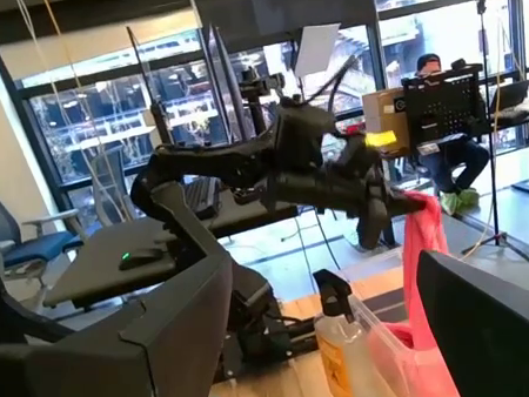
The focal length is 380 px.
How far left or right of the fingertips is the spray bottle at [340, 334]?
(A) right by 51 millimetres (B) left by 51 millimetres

(A)

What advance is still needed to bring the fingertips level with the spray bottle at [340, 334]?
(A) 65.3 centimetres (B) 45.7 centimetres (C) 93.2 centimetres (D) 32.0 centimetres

(D)

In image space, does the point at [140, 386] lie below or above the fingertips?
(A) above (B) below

(B)

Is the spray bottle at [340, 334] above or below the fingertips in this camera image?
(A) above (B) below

(B)

